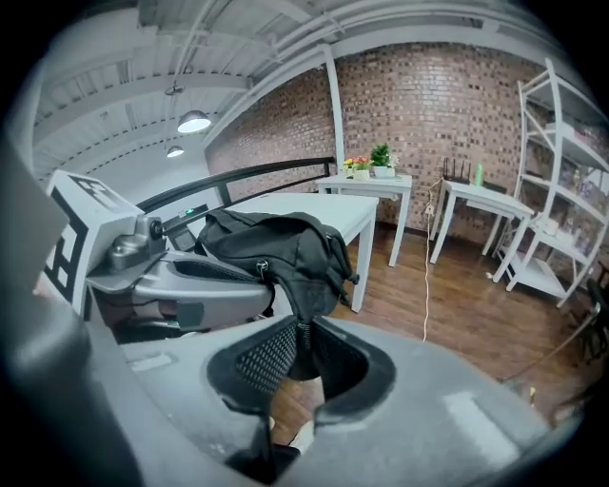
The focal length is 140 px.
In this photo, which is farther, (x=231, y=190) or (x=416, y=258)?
(x=231, y=190)

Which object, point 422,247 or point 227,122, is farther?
point 227,122

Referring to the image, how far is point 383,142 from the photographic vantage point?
135.7cm

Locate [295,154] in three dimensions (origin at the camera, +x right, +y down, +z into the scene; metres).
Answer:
(-0.187, -1.521, 2.175)

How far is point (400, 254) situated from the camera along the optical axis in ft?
4.42

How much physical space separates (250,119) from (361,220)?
11.171ft

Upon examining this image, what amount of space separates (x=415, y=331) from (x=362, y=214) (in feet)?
2.88

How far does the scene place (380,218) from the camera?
1840mm

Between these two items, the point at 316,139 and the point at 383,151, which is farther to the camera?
the point at 316,139

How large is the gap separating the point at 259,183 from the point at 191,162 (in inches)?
146.25

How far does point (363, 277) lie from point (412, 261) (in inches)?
32.81

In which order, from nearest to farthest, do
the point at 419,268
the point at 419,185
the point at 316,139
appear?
the point at 419,268
the point at 419,185
the point at 316,139

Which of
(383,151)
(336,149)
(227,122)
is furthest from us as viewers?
(227,122)

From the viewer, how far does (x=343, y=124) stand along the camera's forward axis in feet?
4.91

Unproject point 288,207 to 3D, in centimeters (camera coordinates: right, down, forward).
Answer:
(-7.5, -15.6, 59.0)

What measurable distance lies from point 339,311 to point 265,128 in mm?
3126

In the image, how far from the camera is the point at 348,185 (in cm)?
108.1

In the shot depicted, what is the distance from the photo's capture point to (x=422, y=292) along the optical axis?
92.8 centimetres

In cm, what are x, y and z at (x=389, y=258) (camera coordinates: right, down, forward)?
(84.3, 13.6, 133.6)

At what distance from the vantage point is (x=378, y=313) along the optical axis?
89.4 cm

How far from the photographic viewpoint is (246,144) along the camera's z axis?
8.945 feet

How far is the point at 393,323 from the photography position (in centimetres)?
80.1

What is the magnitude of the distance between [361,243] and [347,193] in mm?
689
